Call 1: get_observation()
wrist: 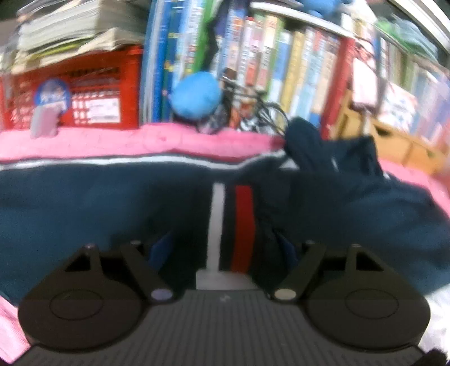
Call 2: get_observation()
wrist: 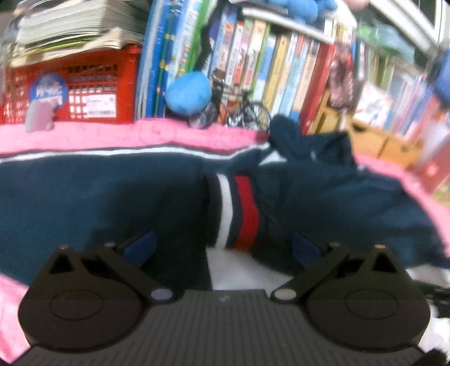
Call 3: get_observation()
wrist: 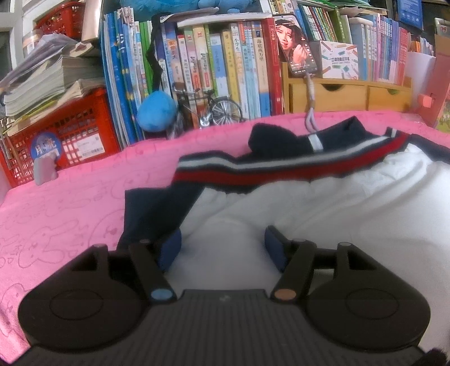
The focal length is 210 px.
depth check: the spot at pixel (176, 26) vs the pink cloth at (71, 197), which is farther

Out of the spot at pixel (176, 26) and the pink cloth at (71, 197), the one further from the camera is the spot at pixel (176, 26).

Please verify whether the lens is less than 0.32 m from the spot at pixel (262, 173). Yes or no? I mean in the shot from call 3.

yes

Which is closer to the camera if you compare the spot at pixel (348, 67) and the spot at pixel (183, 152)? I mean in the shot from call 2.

Of the spot at pixel (348, 67) and the spot at pixel (183, 152), the shallower in depth is the spot at pixel (183, 152).

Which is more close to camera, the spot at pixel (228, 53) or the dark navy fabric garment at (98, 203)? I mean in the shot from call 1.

When the spot at pixel (228, 53) and the dark navy fabric garment at (98, 203) are compared by distance to the camera, the closer is the dark navy fabric garment at (98, 203).

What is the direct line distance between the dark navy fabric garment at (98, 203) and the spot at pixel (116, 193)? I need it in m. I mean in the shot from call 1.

The distance of the dark navy fabric garment at (98, 203) from the spot at pixel (116, 193) is about 0.020 m.

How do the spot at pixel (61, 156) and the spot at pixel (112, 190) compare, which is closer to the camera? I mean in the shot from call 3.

In the depth comparison of the spot at pixel (61, 156) and the spot at pixel (112, 190), the closer one is the spot at pixel (112, 190).

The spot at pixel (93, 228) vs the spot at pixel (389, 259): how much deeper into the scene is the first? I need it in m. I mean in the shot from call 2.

The depth gap between the spot at pixel (389, 259) and the farther spot at pixel (93, 228) is 0.087 m.

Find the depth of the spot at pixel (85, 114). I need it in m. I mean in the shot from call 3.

The camera is separated from the spot at pixel (85, 114) by 0.321 m.

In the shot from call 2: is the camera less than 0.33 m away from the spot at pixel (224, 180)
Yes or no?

yes

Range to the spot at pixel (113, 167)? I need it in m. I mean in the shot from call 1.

The spot at pixel (113, 167) appears at a camera distance of 0.208 m.

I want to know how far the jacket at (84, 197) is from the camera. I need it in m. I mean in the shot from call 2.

Looking through the camera, the jacket at (84, 197) is about 0.175 m away.

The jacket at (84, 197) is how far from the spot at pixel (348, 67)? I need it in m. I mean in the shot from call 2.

The jacket at (84, 197) lies at a distance from the spot at pixel (348, 67) of about 0.533 m.

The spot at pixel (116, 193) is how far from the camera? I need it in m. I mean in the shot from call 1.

From the lens, the spot at pixel (116, 193) is about 0.177 m away.

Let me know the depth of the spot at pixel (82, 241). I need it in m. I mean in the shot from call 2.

The estimated depth of the spot at pixel (82, 241) from the camera is 0.139 m.

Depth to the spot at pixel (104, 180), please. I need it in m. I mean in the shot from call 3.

The spot at pixel (104, 180) lies at roughly 0.289 m from the camera.

